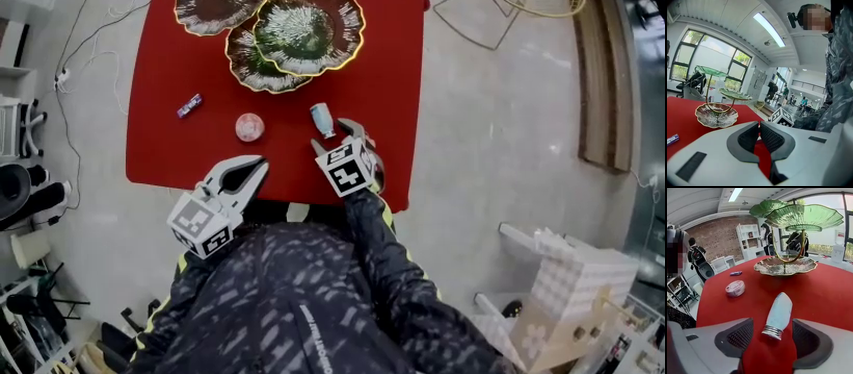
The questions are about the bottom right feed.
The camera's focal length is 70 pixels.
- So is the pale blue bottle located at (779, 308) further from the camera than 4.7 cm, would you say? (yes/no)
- yes
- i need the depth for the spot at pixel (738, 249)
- 312.8 cm
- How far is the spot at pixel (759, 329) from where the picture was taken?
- 11.3 cm
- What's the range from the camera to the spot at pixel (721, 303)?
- 21.0 cm
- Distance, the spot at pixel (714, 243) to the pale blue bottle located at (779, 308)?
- 349.9 cm
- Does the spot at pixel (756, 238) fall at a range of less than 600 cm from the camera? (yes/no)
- yes
